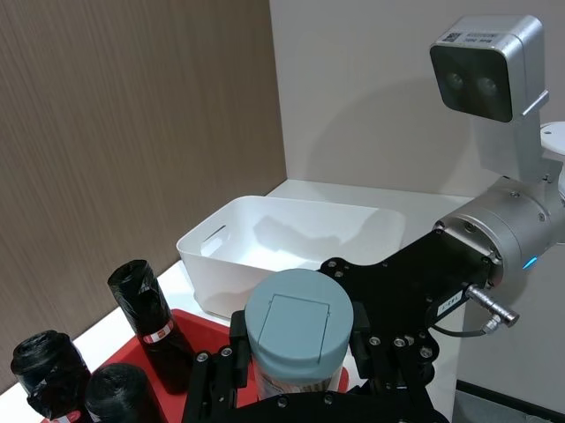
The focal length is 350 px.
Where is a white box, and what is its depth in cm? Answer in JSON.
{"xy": [258, 237], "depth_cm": 65.8}
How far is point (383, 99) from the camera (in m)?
0.765
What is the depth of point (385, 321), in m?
0.194
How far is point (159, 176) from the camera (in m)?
0.606
